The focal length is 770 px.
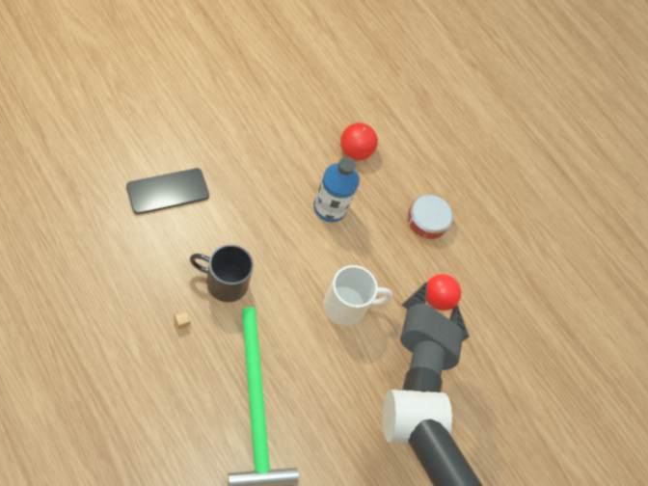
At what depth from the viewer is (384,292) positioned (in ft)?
4.397

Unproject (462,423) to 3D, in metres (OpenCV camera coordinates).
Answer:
(0.239, 0.313, 1.339)

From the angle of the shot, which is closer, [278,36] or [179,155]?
[179,155]

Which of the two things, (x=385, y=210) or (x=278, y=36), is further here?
(x=278, y=36)

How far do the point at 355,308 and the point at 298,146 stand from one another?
1.304ft

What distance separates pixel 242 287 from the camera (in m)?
1.321

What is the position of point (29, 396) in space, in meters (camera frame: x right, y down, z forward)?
(-0.475, 0.248, 1.220)

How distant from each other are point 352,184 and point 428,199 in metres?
0.194

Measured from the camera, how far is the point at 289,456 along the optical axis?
49.48 inches

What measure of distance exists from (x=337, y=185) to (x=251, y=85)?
0.357m

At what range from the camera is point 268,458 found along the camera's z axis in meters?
1.230

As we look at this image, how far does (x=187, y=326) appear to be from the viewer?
4.340 feet

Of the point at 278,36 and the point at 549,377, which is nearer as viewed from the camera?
the point at 549,377

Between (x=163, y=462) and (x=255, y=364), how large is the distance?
21.6 cm

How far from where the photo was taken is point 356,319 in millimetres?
1363

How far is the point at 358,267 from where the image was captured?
4.387 feet

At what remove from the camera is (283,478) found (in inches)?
47.80
